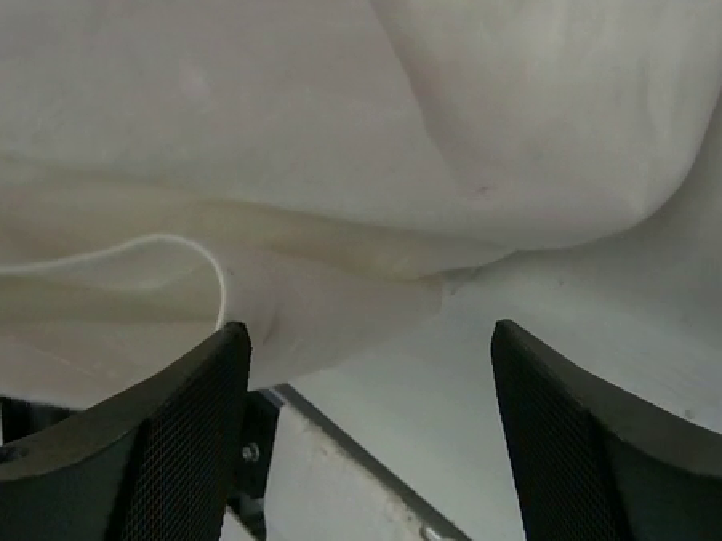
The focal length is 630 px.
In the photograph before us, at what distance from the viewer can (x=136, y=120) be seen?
0.161 meters

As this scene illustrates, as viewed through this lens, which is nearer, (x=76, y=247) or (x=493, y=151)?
(x=76, y=247)

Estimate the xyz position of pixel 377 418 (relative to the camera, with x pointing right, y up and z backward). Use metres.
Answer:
(0.010, -0.089, -0.381)

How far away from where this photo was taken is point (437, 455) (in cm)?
34.4

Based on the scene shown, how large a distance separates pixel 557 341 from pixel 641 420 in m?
0.206

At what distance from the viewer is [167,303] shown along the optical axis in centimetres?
18.2

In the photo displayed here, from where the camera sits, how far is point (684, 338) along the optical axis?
0.803 ft

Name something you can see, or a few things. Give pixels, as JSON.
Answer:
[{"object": "t-shirt", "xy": [335, 93]}]

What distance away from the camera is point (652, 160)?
0.687ft

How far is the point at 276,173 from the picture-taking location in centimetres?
18.0

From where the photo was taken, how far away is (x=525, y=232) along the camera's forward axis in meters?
0.224

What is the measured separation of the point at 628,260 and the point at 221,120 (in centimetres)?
18.0

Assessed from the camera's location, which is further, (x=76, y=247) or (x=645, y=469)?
(x=76, y=247)

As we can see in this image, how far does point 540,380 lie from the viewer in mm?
111

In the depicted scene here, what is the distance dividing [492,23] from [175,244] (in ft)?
0.478

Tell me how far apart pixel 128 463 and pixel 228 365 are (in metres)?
0.051

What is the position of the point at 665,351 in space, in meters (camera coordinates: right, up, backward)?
(0.122, -0.032, -0.250)

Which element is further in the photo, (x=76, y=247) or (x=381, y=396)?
(x=381, y=396)
